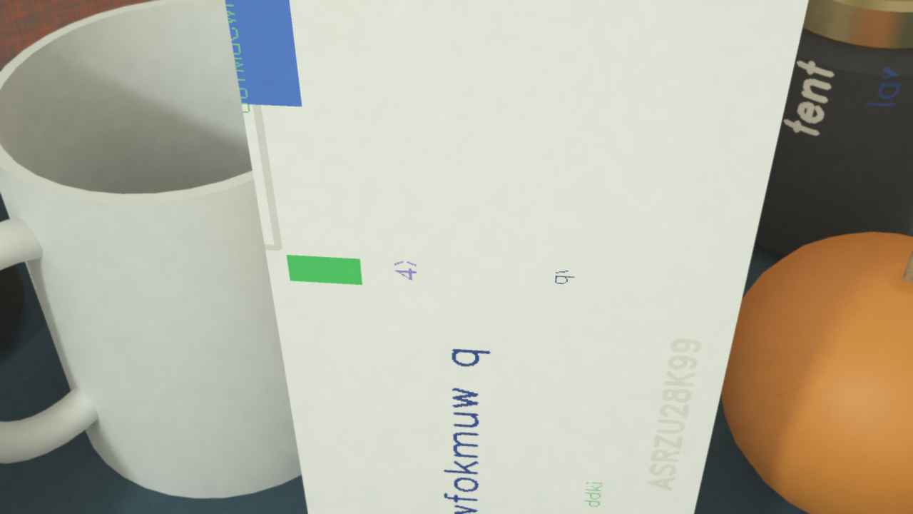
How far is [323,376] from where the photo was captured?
0.20m

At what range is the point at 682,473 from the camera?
0.20 meters

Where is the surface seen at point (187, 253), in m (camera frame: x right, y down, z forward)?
(-0.057, -0.001, 0.239)

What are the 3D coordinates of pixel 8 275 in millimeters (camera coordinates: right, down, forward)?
(-132, 6, 330)

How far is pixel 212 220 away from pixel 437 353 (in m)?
0.07

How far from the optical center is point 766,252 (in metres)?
0.37

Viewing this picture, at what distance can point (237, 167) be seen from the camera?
1.067ft

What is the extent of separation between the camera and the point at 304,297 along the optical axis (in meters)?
0.18

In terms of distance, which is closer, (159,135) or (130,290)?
(130,290)

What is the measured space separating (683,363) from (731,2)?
2.62 inches

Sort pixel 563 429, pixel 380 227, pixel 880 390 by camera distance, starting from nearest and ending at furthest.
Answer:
1. pixel 380 227
2. pixel 563 429
3. pixel 880 390

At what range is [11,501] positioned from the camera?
0.968 ft

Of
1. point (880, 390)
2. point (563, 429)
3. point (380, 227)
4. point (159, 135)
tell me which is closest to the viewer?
point (380, 227)

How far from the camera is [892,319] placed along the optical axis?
24.9 centimetres

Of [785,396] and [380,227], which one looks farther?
[785,396]

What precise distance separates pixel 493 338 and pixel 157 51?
6.14 inches

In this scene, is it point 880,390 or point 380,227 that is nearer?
point 380,227

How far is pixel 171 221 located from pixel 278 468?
0.290ft

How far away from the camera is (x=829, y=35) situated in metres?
0.31

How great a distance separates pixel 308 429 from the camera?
206 mm

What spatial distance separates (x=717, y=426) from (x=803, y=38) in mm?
111

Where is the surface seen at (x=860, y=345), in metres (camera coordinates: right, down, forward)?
(0.089, 0.020, 0.248)

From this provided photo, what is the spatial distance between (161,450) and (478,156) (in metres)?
0.16
